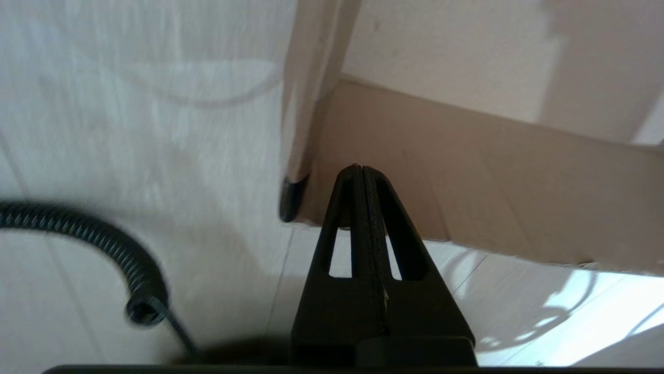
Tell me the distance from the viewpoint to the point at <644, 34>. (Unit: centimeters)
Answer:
20.0 centimeters.
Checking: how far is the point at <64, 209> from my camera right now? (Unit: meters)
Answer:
0.254 meters.
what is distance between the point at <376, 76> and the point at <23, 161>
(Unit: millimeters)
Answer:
241 millimeters.
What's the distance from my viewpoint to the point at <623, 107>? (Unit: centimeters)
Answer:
23.3 centimeters.
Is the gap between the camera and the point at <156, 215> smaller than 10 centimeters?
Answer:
No.
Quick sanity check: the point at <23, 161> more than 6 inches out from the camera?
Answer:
Yes.
